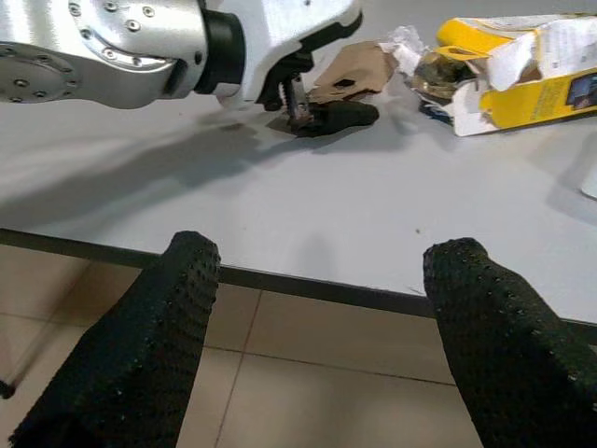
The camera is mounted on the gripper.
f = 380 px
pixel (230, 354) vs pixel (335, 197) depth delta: 65 cm
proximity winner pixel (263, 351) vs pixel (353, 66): Pixel (353, 66)
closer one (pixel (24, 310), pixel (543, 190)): Pixel (543, 190)
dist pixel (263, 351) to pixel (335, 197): 74 cm
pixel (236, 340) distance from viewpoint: 90 cm
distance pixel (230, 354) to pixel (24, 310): 57 cm
